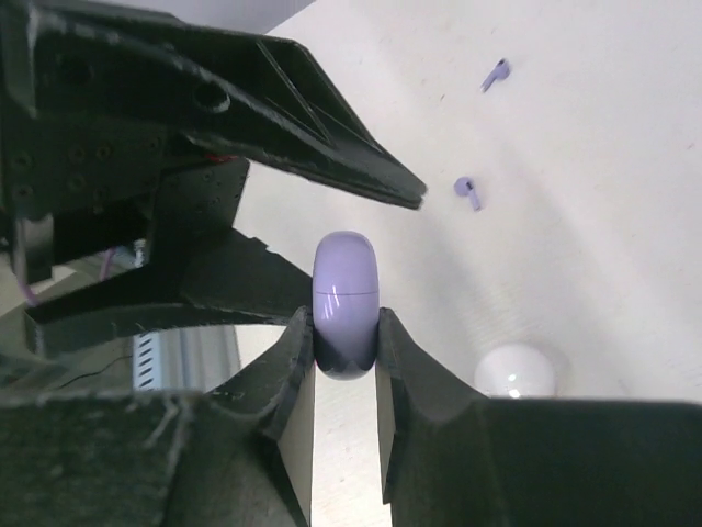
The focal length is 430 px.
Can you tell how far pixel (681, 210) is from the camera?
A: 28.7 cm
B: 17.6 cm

A

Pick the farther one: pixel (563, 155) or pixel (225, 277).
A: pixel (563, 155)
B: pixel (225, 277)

A

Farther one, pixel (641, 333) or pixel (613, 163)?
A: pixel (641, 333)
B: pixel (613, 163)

B

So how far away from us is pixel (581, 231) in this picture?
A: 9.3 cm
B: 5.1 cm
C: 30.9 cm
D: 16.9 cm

C

